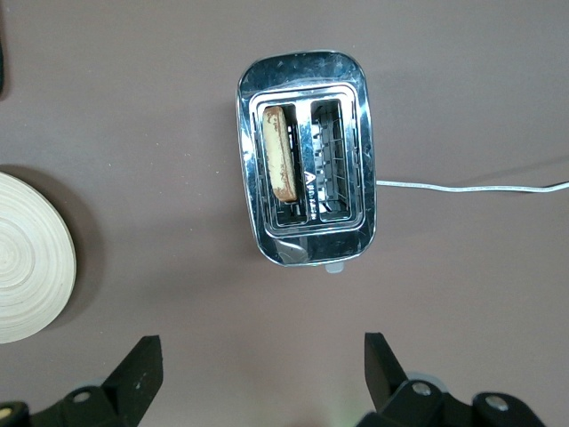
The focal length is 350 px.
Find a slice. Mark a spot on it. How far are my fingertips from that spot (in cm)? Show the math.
Where the fingertips would meet: at (264, 340), depth ≈ 16.4 cm
Slice: at (279, 154), depth ≈ 39.9 cm
Forward = object depth - fingertip depth = 39.9 - 16.4 = 23.5 cm
Right of the fingertips ≈ 0.3 cm
Down from the fingertips ≈ -13.0 cm
Straight-line distance = sqrt(forward^2 + right^2 + down^2) = sqrt(23.5^2 + 0.3^2 + (-13.0)^2) = 26.9 cm
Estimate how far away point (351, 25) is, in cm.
54.0
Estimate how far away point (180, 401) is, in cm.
65.6
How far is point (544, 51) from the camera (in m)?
0.549
